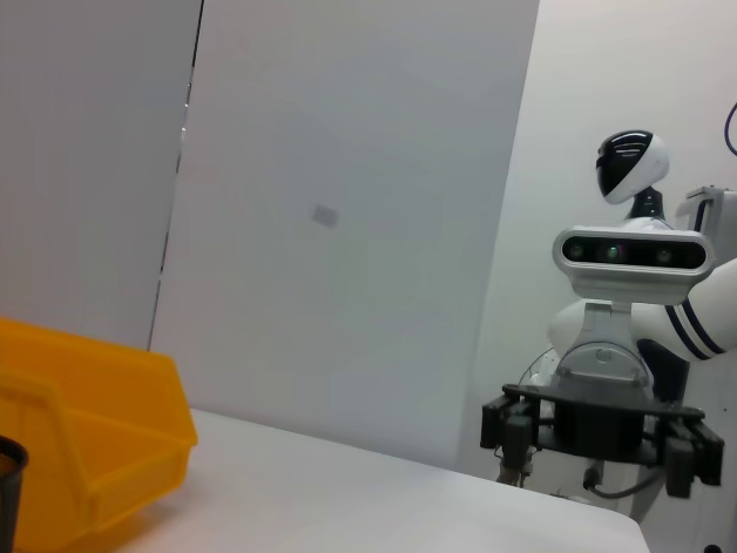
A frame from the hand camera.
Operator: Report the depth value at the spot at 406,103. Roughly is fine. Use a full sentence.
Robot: The spot at 406,103 appears at a camera distance of 32 inches.
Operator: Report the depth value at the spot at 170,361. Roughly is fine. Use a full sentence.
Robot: The spot at 170,361 appears at a camera distance of 23 inches.
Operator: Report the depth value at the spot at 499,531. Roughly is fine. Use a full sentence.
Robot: The spot at 499,531 appears at a camera distance of 26 inches.
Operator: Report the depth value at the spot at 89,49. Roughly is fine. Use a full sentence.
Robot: The spot at 89,49 appears at a camera distance of 27 inches.
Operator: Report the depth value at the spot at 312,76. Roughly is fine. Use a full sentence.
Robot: The spot at 312,76 appears at a camera distance of 33 inches.
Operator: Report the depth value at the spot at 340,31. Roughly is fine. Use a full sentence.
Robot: The spot at 340,31 appears at a camera distance of 33 inches.
